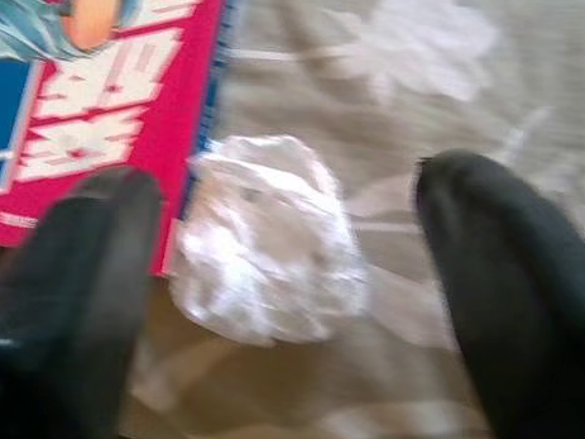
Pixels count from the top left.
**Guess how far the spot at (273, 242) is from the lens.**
5in.

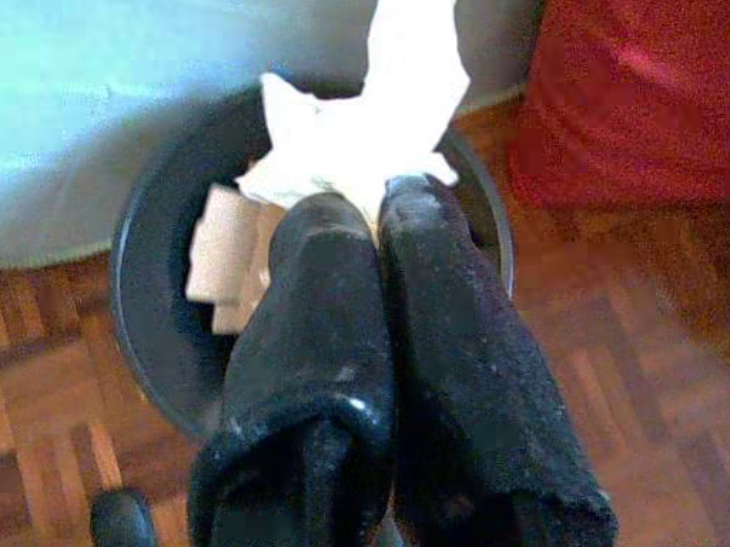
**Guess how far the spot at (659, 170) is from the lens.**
21in.

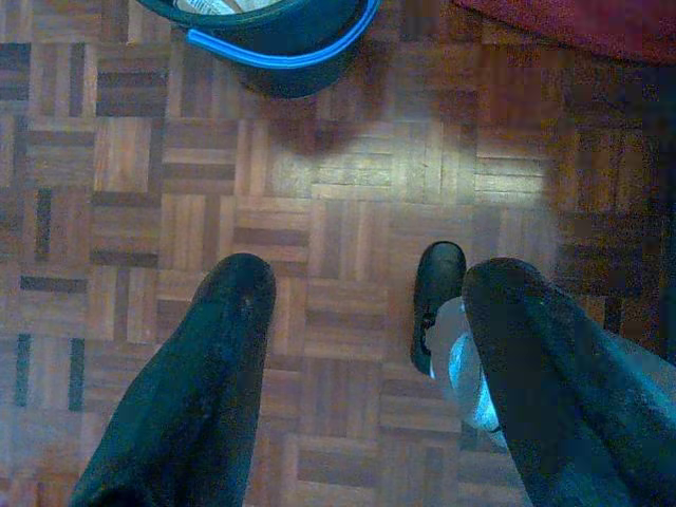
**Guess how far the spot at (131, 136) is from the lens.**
27in.

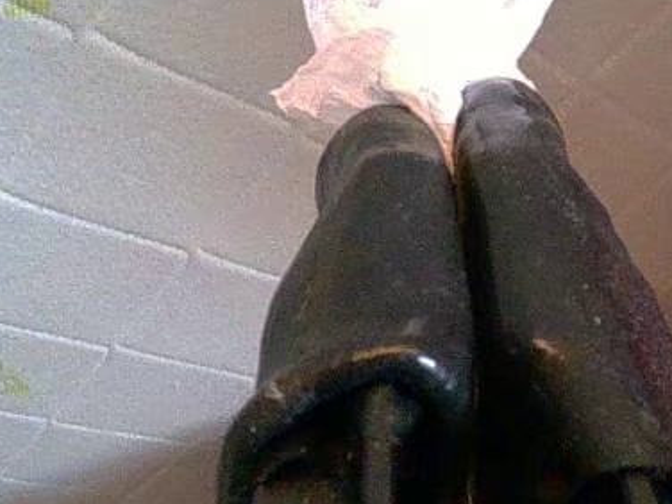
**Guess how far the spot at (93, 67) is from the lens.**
12in.

